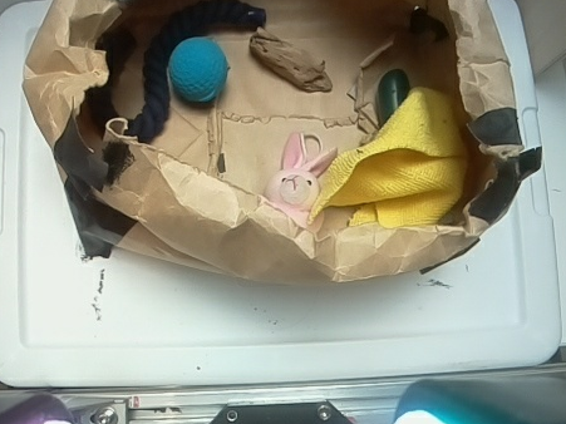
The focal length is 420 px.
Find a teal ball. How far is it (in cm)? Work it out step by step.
Location: (198, 67)
Edges: (186, 40), (211, 102)
Size in the image = √((211 − 186)² + (102 − 40)²) = 67 px
True size ≈ 4.3 cm
Distance = focal length × true size ÷ size in the image = 420 × 4.3 ÷ 67 = 27.0 cm
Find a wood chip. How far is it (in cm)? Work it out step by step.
Location: (290, 62)
Edges: (250, 39), (331, 86)
Size in the image = √((331 − 250)² + (86 − 39)²) = 94 px
True size ≈ 6.9 cm
Distance = focal length × true size ÷ size in the image = 420 × 6.9 ÷ 94 = 30.8 cm
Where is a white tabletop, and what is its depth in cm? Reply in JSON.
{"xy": [269, 316], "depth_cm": 29.4}
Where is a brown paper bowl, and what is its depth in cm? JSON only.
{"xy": [220, 225], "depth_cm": 18.2}
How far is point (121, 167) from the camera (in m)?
0.185
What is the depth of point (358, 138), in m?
0.302
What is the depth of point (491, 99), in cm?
19.5
